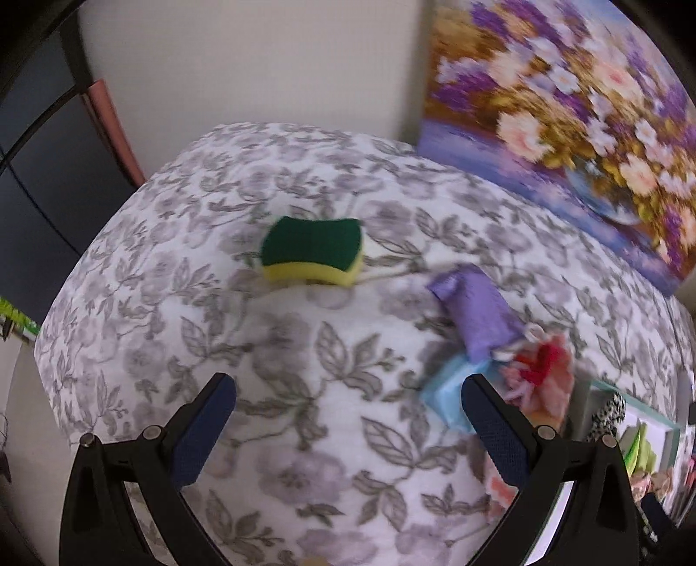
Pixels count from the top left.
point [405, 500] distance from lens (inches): 7
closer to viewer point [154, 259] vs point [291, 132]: point [154, 259]
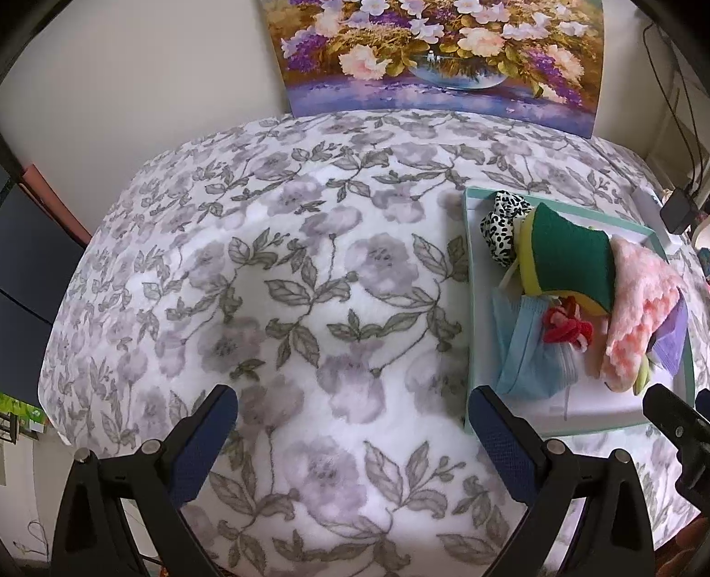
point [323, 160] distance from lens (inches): 14
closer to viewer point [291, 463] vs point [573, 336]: point [573, 336]
